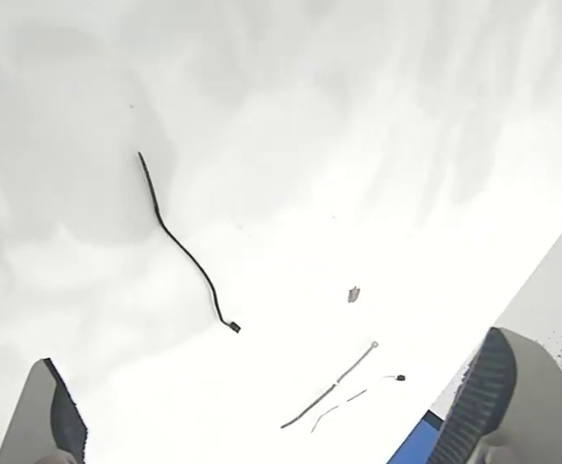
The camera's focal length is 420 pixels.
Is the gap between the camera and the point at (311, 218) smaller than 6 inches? nope
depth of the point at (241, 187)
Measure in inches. 7.1 inches
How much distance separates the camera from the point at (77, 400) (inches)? 6.5 inches
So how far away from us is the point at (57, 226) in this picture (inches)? 5.3 inches
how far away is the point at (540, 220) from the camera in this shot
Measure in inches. 19.1 inches
